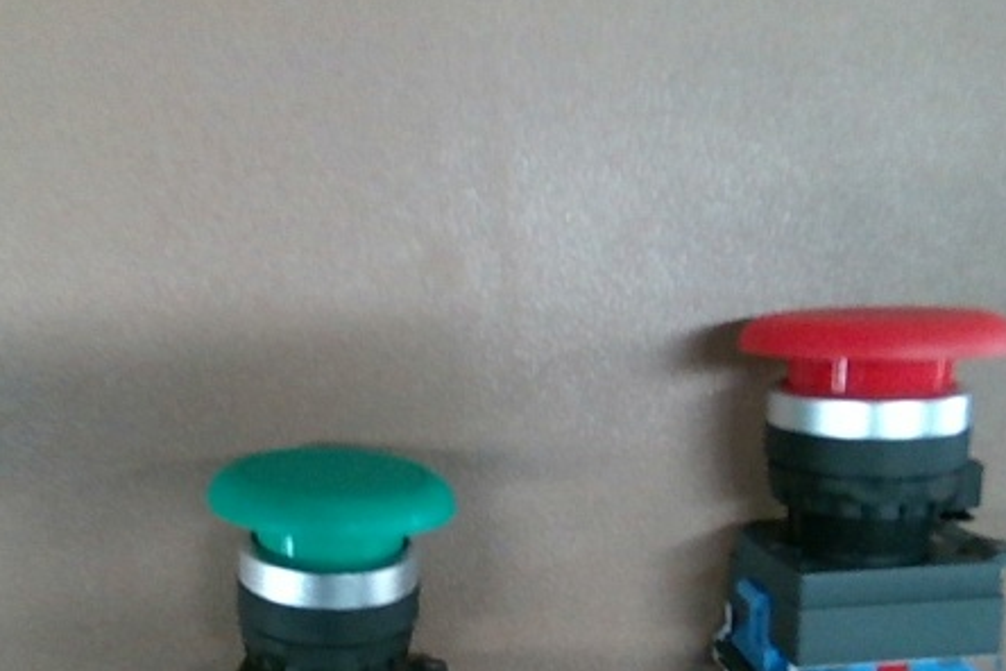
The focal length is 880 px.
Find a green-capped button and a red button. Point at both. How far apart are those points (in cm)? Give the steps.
Green-capped button: pixel (331, 508), depth ≈ 12.9 cm
Red button: pixel (859, 350), depth ≈ 12.7 cm
Offset across the image ≈ 8.0 cm
Depth offset = 12.9 − 12.7 = 0.2 cm
Total distance = √(offset across the image² + depth offset²) = √(8.0² + 0.2²) = 8.0 cm
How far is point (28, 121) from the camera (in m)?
0.146
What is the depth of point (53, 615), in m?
0.160
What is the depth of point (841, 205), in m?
0.150
